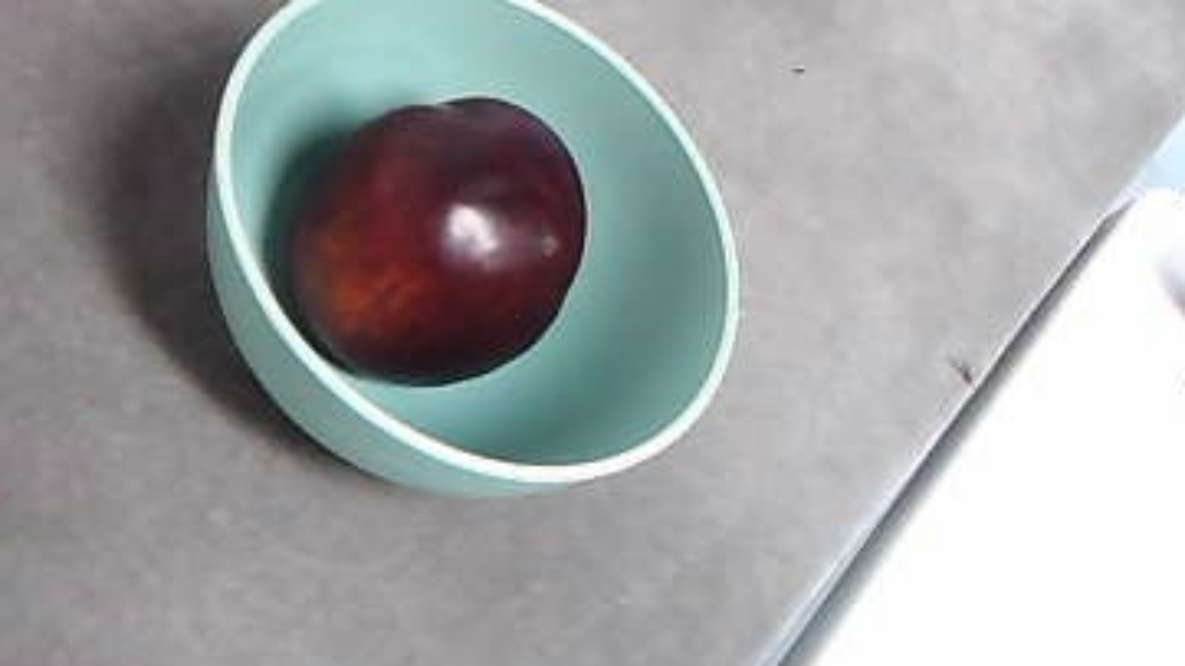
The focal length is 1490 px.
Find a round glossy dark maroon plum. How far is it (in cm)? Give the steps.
Position in the image: (441, 224)
Edge pixels: (290, 241), (582, 241)
Size in pixels = 582 − 290 = 292 px
Real size ≈ 6.3 cm
Depth = focal length × real size ÷ size in pixels = 1490 × 6.3 ÷ 292 = 32.1 cm
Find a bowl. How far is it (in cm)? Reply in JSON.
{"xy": [622, 372], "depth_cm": 34.5}
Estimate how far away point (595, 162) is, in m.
0.36
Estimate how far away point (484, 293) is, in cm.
31.1
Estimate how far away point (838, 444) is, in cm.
41.5
